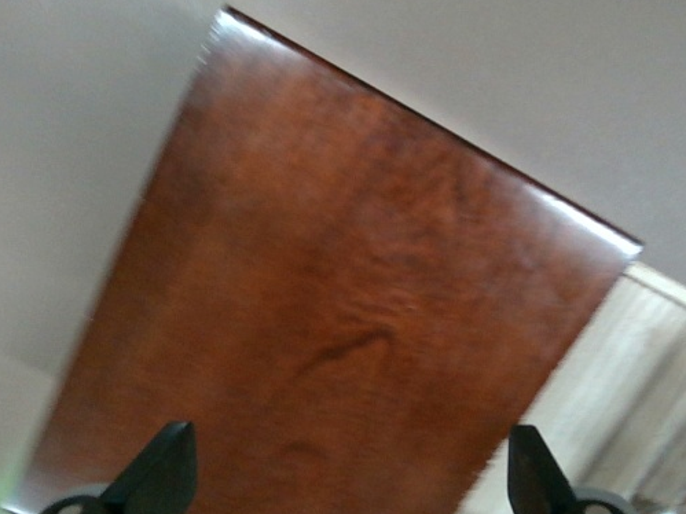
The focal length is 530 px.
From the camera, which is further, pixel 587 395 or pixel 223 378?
pixel 587 395

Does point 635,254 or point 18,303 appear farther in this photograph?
point 18,303

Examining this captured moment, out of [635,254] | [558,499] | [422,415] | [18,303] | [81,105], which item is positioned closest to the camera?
[558,499]

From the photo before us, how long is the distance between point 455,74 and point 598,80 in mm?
128

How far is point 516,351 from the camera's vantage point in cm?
30.4

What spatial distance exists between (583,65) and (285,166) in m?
0.319

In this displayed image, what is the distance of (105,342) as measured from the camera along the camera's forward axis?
1.067 ft

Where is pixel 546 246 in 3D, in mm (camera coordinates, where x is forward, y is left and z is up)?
(287, -113, 6)

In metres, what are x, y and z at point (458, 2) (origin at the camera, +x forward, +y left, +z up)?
(0.452, -0.101, 0.222)

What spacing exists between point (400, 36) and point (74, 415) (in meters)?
0.383

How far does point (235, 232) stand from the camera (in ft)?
0.988

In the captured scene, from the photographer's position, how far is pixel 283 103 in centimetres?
28.2

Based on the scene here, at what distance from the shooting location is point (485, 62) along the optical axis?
0.462 m

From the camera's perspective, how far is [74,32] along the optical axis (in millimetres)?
492

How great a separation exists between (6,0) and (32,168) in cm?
14.7

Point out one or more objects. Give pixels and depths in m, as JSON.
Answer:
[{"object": "drawer", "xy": [670, 382], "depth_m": 0.385}]

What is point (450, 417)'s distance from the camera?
1.044ft

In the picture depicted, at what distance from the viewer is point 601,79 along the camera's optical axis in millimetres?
456
